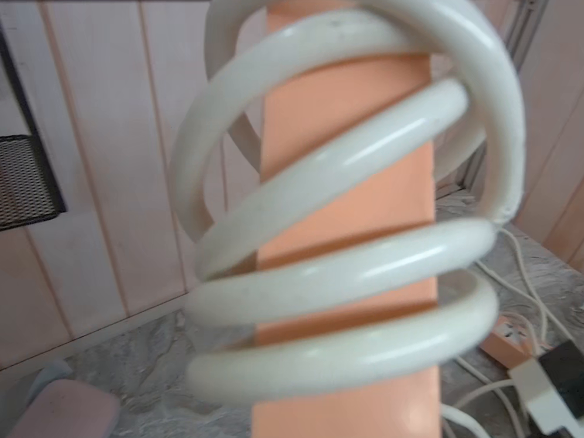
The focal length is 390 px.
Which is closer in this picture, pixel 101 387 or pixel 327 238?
pixel 327 238

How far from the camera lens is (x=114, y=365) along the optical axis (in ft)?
1.53

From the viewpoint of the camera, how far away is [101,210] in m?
0.44

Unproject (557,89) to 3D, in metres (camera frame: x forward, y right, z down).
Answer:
(0.638, 0.464, -0.211)

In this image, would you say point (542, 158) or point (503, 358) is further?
point (542, 158)

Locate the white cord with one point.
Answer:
(339, 269)

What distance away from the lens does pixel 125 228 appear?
461 millimetres

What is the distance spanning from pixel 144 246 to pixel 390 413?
465 mm

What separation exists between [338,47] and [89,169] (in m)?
0.40

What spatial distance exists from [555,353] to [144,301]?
458 millimetres

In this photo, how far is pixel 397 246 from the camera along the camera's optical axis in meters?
0.06

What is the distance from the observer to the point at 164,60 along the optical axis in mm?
399

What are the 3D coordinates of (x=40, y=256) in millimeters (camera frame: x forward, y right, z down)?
(422, -243, 36)

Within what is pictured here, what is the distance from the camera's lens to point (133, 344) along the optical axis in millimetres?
488

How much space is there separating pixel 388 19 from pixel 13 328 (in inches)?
19.60

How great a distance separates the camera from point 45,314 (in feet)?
1.49

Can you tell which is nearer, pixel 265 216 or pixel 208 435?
pixel 265 216

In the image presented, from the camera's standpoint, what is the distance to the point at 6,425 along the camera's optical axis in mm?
421
